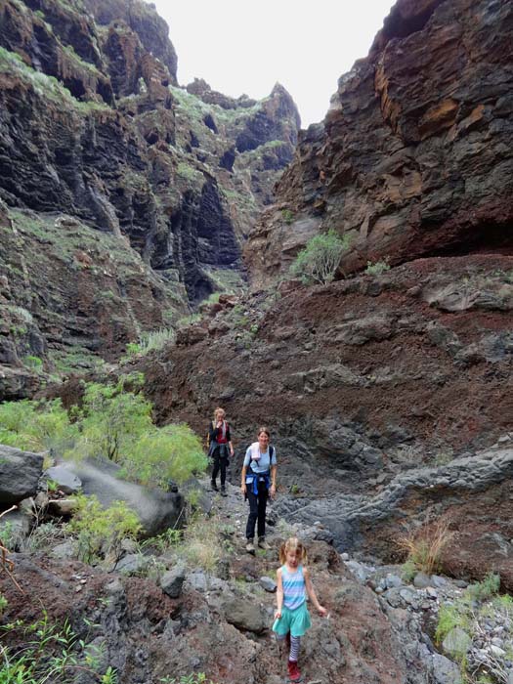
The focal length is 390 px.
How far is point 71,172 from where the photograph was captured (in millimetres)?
29297

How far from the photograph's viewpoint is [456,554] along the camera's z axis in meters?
5.36

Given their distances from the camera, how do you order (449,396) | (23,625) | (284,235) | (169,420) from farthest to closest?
(284,235) > (169,420) > (449,396) > (23,625)

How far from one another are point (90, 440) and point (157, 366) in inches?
232

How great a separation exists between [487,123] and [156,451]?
1070 cm

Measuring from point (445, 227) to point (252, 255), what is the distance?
9595 mm

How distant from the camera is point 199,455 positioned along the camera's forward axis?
7012 millimetres

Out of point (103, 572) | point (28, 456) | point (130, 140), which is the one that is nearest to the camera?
point (103, 572)

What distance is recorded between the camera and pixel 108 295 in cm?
2394

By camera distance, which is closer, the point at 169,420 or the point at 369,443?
the point at 369,443

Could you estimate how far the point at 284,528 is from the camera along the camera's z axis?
652cm

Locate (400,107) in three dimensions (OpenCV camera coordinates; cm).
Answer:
(414, -675, 1111)

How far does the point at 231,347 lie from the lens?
1101 centimetres

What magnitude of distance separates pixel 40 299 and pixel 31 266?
208 cm

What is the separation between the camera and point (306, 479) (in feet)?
26.4

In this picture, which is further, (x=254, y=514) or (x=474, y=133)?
(x=474, y=133)

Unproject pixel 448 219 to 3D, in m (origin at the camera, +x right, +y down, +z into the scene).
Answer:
(4.98, -3.17, 9.95)

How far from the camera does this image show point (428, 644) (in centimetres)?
411

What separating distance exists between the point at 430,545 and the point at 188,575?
3733 millimetres

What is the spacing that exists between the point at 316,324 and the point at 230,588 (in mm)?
6900

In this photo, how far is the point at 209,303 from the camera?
16406 millimetres

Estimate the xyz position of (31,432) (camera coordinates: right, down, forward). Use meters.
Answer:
(-3.66, 1.47, 6.27)
